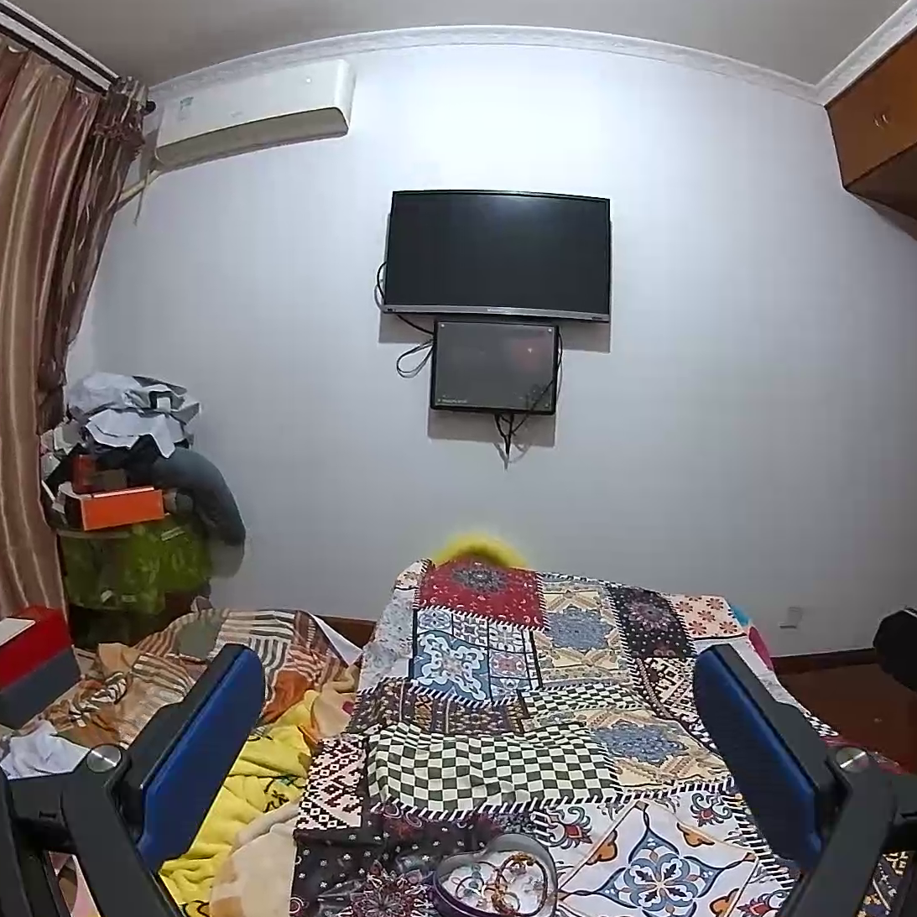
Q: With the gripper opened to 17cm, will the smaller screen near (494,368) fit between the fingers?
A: No
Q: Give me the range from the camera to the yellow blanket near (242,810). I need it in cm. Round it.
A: About 46cm
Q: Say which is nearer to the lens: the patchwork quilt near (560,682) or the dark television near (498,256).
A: The patchwork quilt
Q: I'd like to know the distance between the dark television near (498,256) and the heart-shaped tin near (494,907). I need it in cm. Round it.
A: About 164cm
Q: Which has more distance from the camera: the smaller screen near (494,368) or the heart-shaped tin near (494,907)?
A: The smaller screen
